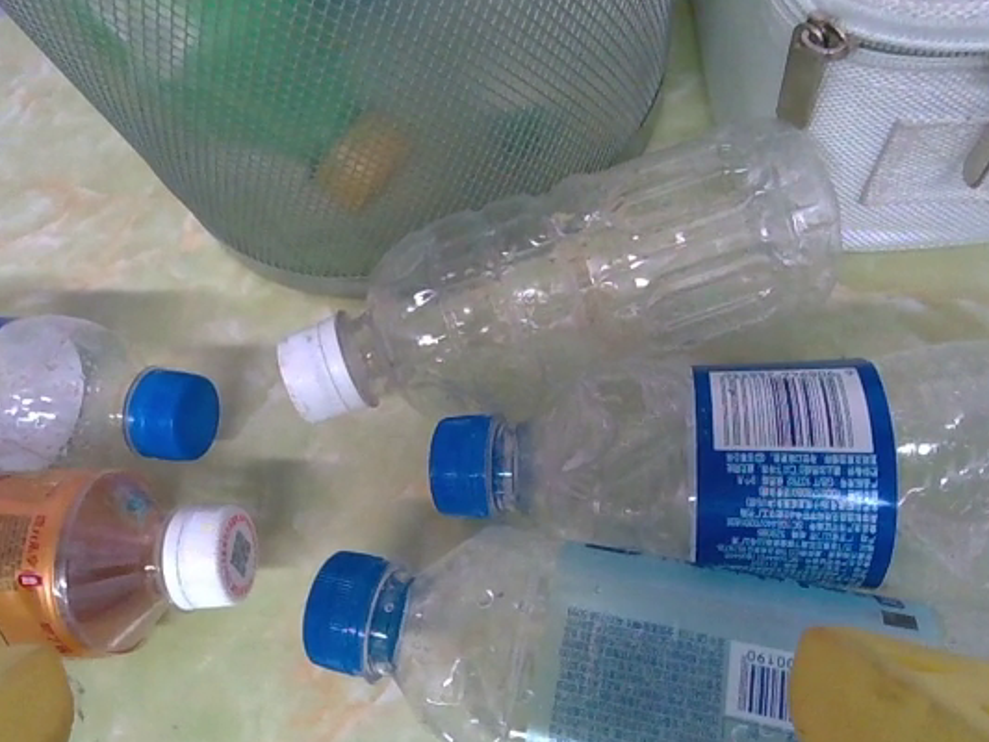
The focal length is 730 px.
> Suppose a hand presses on the camera-view left side of the pale label at (x=613, y=670) and shoves it sideways; will the pale label at (x=613, y=670) go toward the gripper or away from the gripper?
away from the gripper
> In the camera's view, which direction should the gripper travel to reach the blue-labelled bottle at (x=743, y=466), right or left?
right
> From the wrist camera's view, on which side of the gripper, left or right, could another object sit without sharing the blue-labelled bottle at (x=743, y=466)'s side?
left
